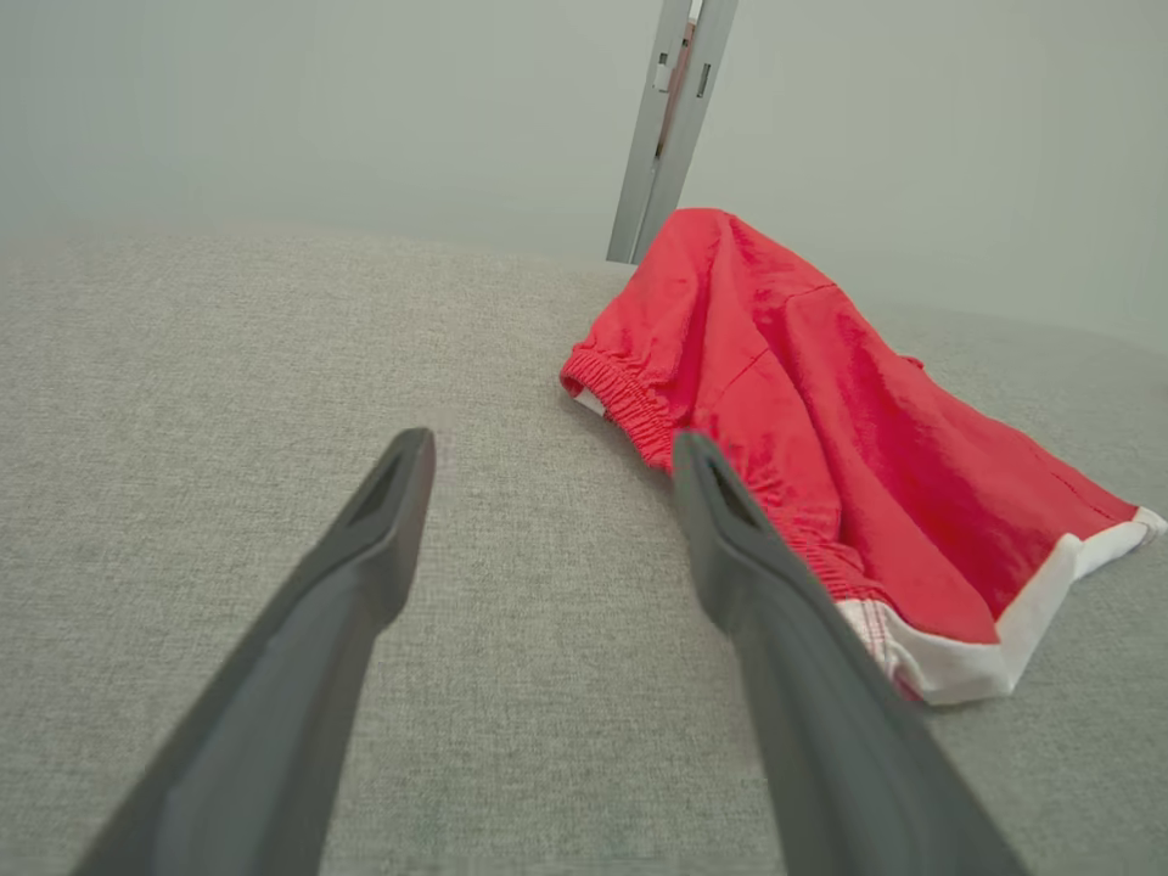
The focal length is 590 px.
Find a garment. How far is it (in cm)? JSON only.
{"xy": [948, 527], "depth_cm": 22.3}
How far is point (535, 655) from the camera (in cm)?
19.3
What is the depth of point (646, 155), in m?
0.726
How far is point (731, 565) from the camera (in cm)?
8.1
